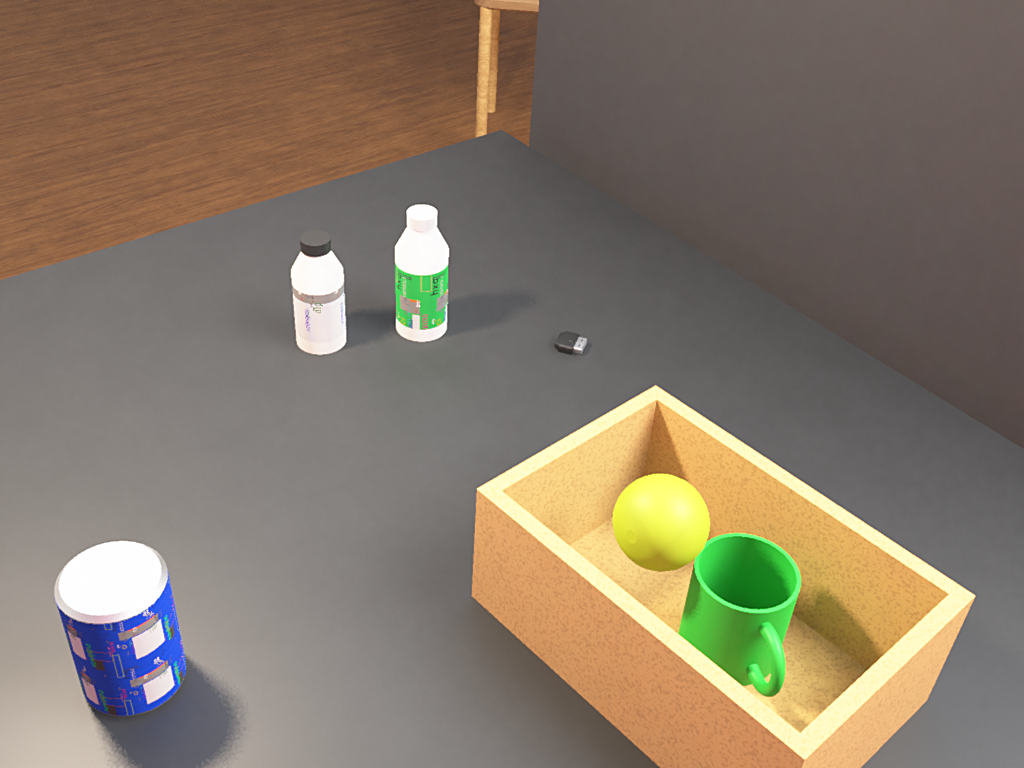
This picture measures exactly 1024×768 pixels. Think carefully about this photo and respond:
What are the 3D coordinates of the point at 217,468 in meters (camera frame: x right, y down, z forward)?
(-0.266, 0.076, 1.013)

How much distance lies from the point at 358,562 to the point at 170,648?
18.5 centimetres

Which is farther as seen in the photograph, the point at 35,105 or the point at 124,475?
the point at 35,105

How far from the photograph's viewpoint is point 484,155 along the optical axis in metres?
1.523

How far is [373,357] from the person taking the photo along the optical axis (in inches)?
45.49

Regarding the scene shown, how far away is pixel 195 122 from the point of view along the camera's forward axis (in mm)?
3015

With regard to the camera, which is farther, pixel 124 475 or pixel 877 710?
pixel 124 475

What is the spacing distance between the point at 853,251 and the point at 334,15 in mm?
2817

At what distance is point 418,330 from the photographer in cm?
117.3

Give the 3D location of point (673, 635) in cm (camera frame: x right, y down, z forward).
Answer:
(10.6, 16.6, 73.9)

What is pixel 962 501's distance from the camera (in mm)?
1033

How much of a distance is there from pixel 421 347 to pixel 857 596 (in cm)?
52.1

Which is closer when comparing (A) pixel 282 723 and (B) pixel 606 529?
(A) pixel 282 723

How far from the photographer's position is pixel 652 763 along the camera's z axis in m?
0.800

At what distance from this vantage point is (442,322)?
3.879ft

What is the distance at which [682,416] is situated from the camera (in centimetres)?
91.9

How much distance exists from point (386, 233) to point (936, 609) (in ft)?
2.635
